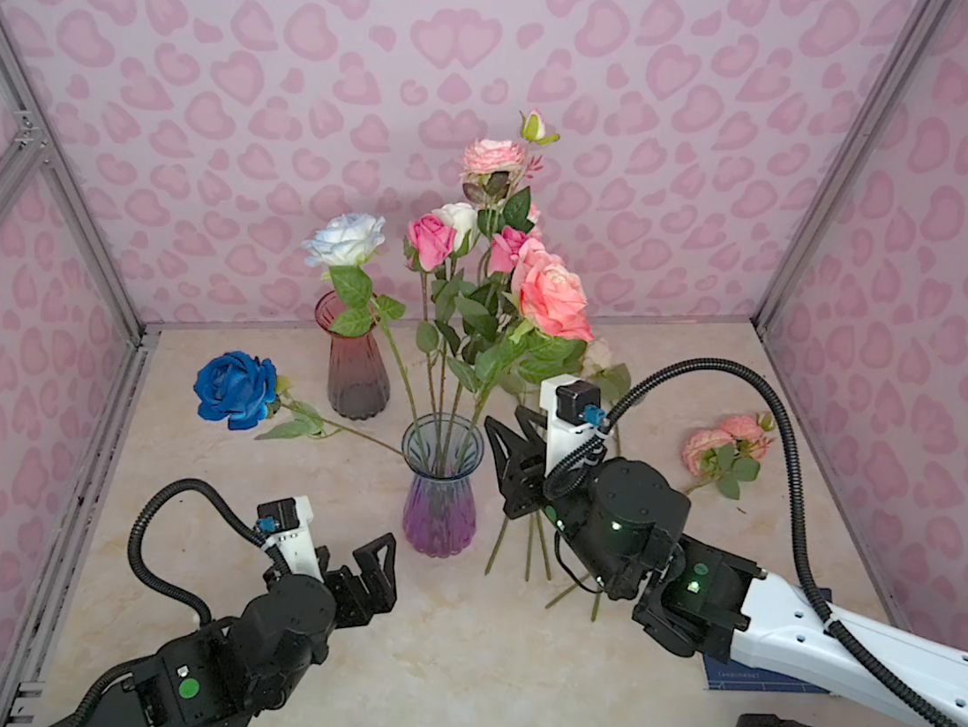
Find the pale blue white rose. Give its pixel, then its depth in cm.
(345, 242), 68.4 cm
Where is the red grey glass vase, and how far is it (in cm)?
(359, 382), 103.3 cm
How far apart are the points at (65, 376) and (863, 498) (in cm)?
126.8
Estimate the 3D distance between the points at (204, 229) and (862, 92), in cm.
101.5
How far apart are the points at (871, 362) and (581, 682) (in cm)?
65.6
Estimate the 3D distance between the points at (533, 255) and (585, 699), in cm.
55.4
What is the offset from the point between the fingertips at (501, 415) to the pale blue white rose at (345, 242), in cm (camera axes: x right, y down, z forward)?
-16.3, -18.0, -0.8
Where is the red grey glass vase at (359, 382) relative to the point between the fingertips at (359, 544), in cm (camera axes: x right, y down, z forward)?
-2.4, -18.3, 28.7
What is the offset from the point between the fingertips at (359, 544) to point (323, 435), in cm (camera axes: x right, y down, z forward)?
-3.1, -12.8, -7.0
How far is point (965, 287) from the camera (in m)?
0.831
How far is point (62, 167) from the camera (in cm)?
99.3
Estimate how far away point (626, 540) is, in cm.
51.1
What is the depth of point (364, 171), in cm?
103.2
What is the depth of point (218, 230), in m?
1.108
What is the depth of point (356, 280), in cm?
71.3
